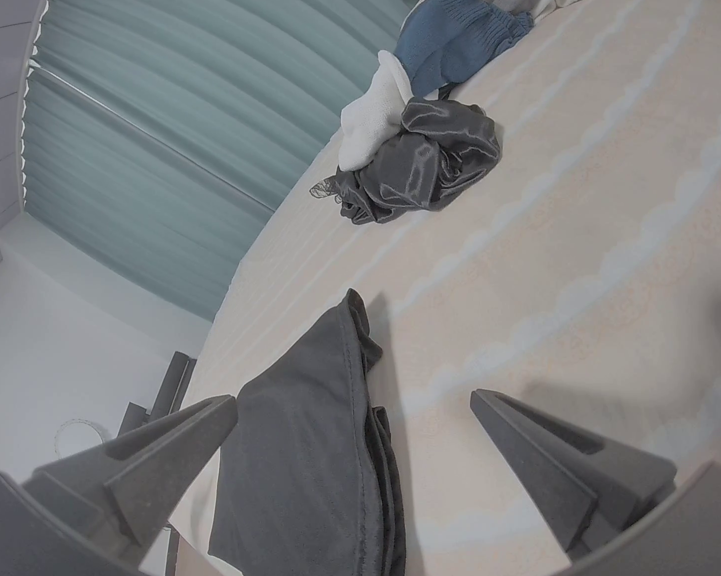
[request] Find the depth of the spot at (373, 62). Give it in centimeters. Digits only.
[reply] 110.8
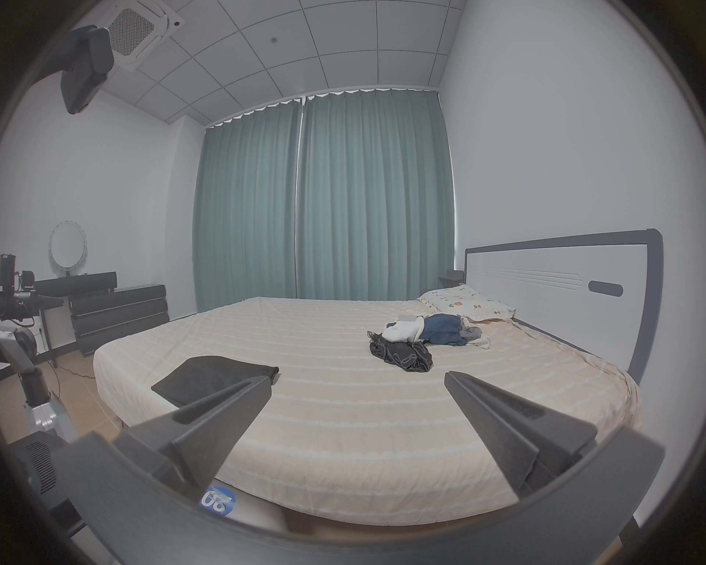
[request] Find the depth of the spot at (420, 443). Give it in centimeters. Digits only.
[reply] 28.3
